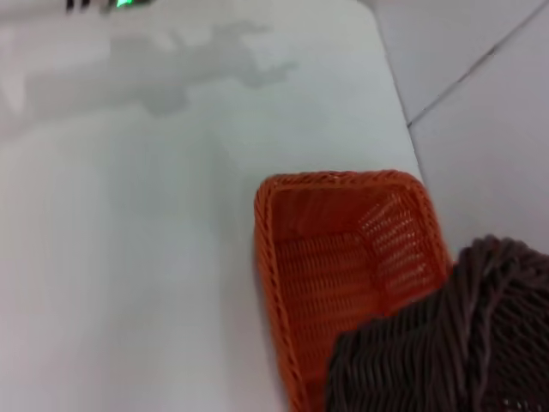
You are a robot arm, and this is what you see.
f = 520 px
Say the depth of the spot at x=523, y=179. Roughly 0.585 m.
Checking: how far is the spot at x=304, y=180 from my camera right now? Roughly 0.482 m.
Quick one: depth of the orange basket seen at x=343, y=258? Roughly 0.559 m.
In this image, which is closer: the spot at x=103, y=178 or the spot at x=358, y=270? The spot at x=103, y=178.
